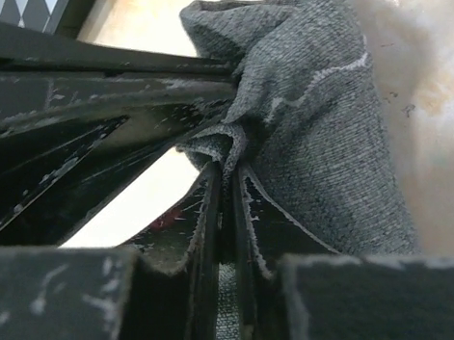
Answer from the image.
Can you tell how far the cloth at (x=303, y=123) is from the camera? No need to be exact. about 124 mm
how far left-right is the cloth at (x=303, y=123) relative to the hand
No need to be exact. right 23 mm
